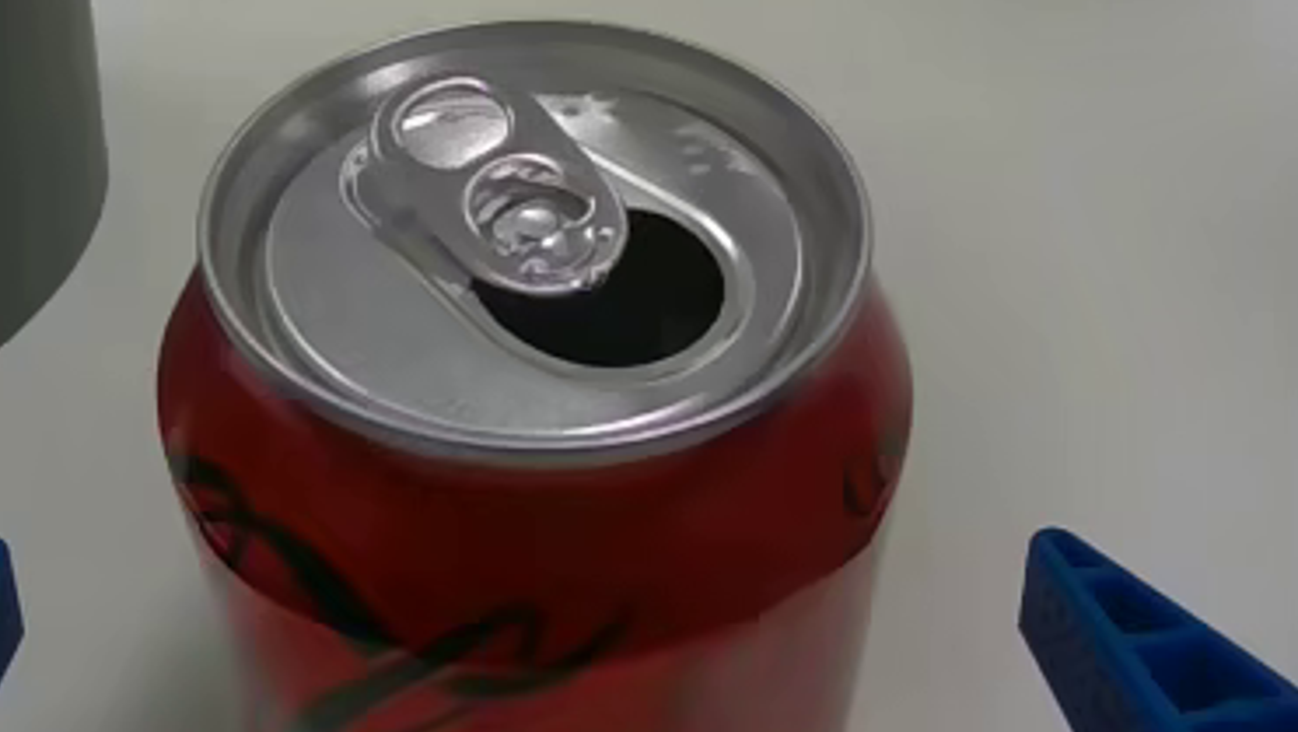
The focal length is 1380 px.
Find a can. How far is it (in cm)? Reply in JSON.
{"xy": [537, 492], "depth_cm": 10.1}
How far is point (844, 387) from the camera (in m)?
0.114
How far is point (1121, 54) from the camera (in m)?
0.364
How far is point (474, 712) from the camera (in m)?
0.108
